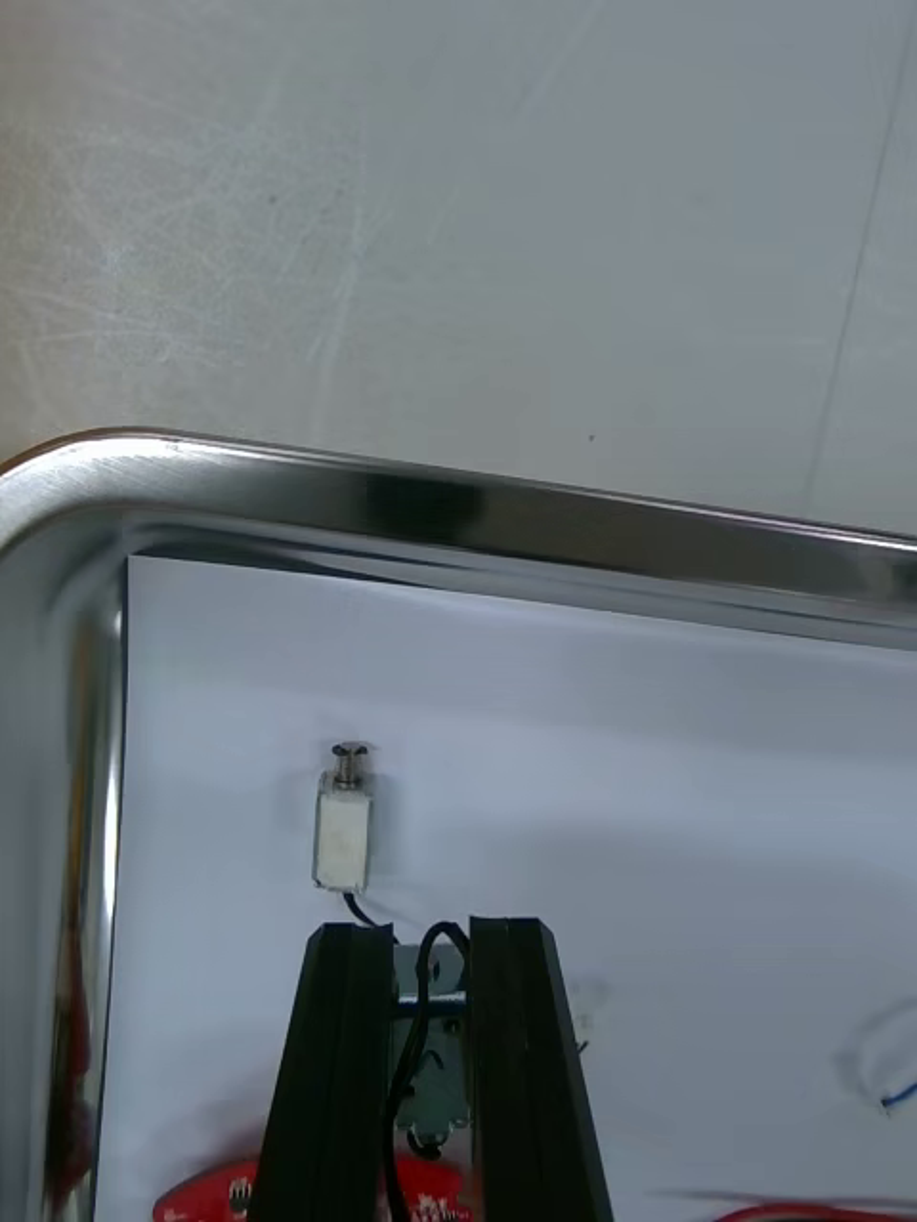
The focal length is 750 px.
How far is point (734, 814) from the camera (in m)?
0.16
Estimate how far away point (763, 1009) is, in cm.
16.6
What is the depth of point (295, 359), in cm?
13.9
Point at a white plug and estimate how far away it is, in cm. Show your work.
Position in the image: (341, 837)
Endpoints: (338, 892), (348, 743)
Size in the image = √((348 − 338)² + (892 − 743)²) = 149 px
True size ≈ 2.8 cm
Depth = focal length × true size / size in the image = 750 × 2.8 / 149 = 14.1 cm
